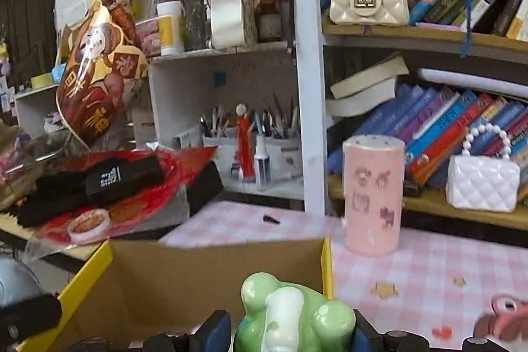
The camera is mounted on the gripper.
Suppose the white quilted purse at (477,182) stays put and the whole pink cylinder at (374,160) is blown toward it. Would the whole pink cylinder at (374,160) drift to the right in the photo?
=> yes
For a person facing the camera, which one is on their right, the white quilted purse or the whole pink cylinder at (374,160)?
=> the whole pink cylinder
